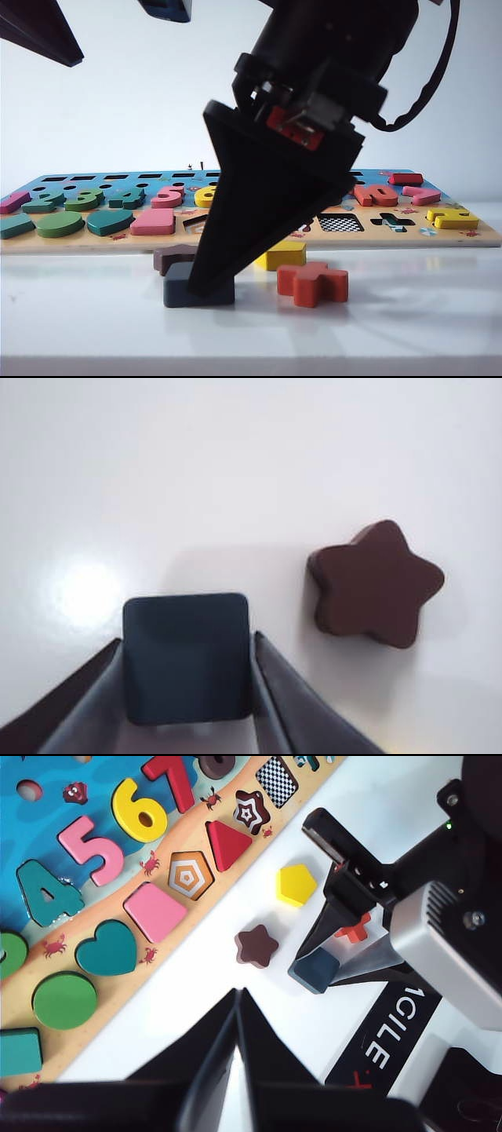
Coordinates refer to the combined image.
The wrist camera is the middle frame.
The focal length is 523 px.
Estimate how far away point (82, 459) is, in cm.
14.6
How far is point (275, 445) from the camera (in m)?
0.146
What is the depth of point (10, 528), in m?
0.146
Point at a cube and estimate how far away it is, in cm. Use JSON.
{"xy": [187, 656], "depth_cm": 12.8}
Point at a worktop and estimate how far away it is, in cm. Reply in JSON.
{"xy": [190, 432], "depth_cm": 14.6}
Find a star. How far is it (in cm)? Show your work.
Pixel: (375, 583)
Opposite edges: (308, 567), (436, 592)
Size in pixels = √((436 − 308)² + (592 − 567)²) = 130 px
True size ≈ 3.2 cm
Depth = focal length × true size / size in pixels = 523 × 3.2 / 130 = 12.9 cm
